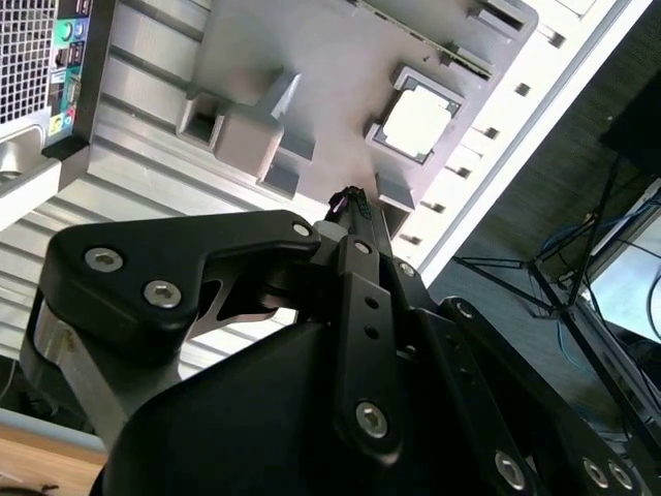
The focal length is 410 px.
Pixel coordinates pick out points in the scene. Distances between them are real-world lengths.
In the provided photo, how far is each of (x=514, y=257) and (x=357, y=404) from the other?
148.0cm

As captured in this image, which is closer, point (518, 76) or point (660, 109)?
point (518, 76)

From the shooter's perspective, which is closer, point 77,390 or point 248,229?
point 77,390

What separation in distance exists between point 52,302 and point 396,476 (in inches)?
2.69

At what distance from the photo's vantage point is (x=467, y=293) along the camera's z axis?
1492mm

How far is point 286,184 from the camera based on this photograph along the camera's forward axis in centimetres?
34.0

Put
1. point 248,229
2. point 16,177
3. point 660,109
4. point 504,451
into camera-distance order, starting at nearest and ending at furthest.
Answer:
point 504,451, point 248,229, point 16,177, point 660,109

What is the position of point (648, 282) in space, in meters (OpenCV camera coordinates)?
(1.001, 0.119, 1.269)

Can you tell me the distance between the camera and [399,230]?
344 mm

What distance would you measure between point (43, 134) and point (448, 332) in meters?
0.330

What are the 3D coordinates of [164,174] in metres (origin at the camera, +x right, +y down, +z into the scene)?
(-0.150, -0.065, 0.372)

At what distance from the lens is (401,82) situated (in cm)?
30.7

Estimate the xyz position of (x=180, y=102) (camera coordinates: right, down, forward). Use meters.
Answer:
(-0.124, -0.118, 0.338)

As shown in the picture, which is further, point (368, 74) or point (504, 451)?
point (368, 74)

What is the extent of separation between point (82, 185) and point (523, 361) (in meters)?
0.402

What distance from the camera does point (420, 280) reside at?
128 mm

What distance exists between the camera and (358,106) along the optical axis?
0.330 m

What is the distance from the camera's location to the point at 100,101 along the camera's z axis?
340 mm

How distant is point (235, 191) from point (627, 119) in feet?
3.944

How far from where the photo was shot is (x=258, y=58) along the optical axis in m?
0.313

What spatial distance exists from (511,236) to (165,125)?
4.128ft

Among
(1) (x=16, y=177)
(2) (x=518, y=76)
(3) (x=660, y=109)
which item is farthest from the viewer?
(3) (x=660, y=109)

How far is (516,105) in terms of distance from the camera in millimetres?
331
